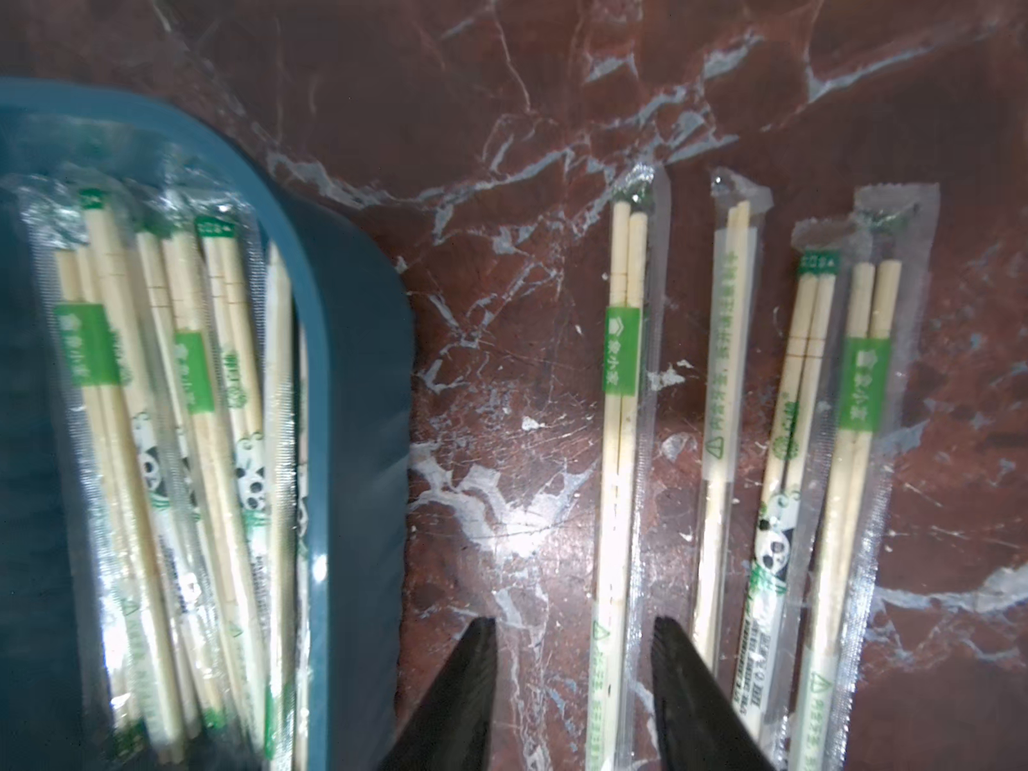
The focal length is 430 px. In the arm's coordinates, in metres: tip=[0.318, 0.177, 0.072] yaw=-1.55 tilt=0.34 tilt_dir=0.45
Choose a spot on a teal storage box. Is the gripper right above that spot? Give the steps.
Teal storage box: at (372, 371)
Going straight down, the gripper lands at: (599, 511)
Offset right in the image: about -0.058 m
Offset up in the image: about 0.051 m
Image right, in the arm's axes = (cos(yaw), sin(yaw)) = (cos(-1.55), sin(-1.55)) = (0.021, -1.000)
Image up, in the arm's axes = (-sin(yaw), cos(yaw)) = (1.000, 0.021)
Move = offset right * image right + offset up * image up = -0.058 * (0.021, -1.000) + 0.051 * (1.000, 0.021) = (0.050, 0.059) m
Goal = tip + move = (0.318, 0.177) + (0.050, 0.059) = (0.368, 0.236) m
Length of the move = sqrt(0.050^2 + 0.059^2) = 0.077 m
Lined up (within 0.02 m)? 0.077 >= 0.02, so no
